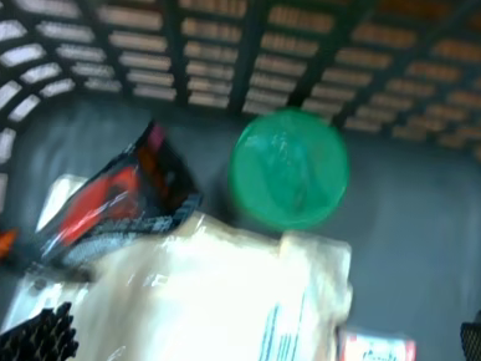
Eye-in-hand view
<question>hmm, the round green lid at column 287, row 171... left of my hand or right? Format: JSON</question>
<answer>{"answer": "right"}</answer>
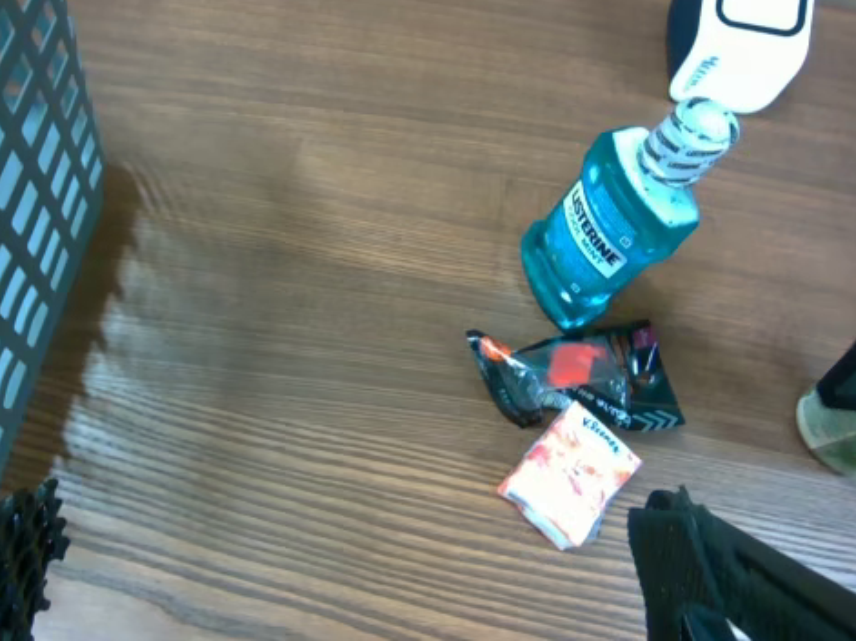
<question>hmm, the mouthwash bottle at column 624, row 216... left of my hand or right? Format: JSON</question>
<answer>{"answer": "right"}</answer>
